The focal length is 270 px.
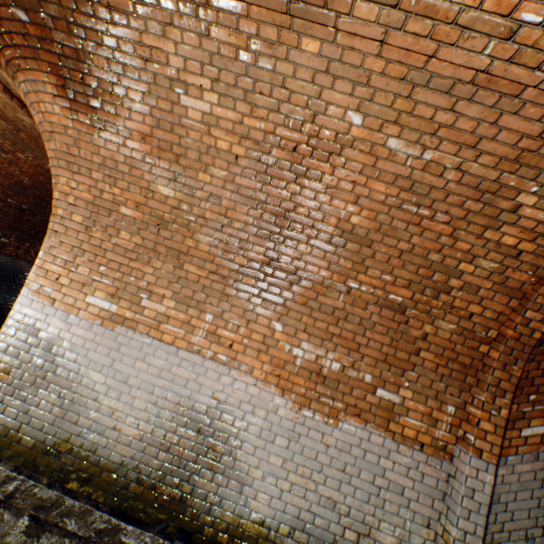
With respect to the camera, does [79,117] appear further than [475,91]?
Yes

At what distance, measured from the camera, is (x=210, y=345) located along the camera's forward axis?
3.06 m

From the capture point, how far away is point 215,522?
272 centimetres

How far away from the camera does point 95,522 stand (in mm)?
2623

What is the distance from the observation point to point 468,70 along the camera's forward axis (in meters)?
1.74

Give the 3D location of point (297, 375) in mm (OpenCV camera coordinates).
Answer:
(286, 1138, 2998)

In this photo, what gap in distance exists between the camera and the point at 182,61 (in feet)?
7.48

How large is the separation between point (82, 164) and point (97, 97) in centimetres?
78

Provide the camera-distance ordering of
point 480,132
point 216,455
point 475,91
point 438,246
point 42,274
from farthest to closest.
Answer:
point 42,274
point 216,455
point 438,246
point 480,132
point 475,91

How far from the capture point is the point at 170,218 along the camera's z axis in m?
3.11

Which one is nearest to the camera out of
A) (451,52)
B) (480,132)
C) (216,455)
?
(451,52)

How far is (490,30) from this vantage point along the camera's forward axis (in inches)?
56.8

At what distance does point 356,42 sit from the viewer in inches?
71.4

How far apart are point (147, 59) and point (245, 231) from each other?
173 cm

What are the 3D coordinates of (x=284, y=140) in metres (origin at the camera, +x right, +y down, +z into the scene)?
(0.11, -1.20, 2.49)

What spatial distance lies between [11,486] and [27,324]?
5.23ft

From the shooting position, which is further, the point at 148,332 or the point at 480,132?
the point at 148,332

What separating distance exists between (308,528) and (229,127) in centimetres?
399

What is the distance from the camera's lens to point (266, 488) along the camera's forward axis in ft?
9.15

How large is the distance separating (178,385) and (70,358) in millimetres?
1267

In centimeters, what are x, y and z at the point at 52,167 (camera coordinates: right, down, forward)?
(-265, -125, 328)

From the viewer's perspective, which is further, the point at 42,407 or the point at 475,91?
the point at 42,407

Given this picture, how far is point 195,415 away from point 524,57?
379 centimetres
